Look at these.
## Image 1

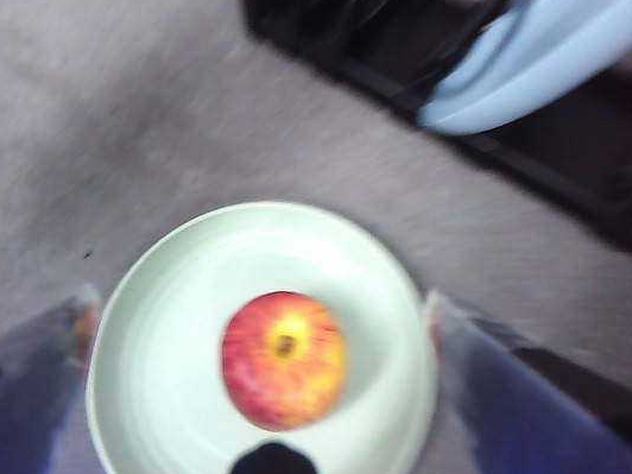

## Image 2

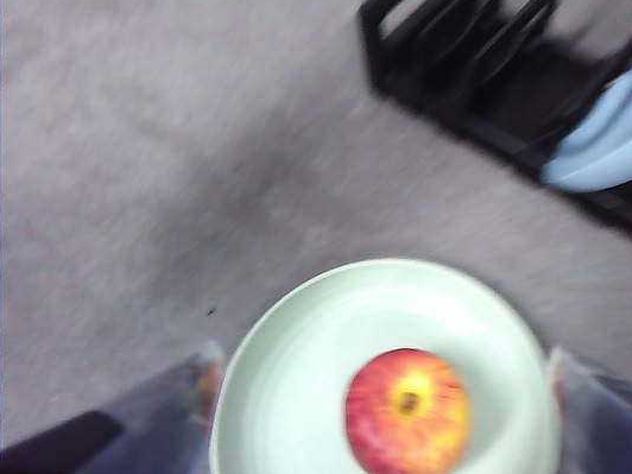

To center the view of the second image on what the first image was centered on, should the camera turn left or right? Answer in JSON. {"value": "right"}
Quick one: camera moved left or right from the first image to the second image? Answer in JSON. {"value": "left"}
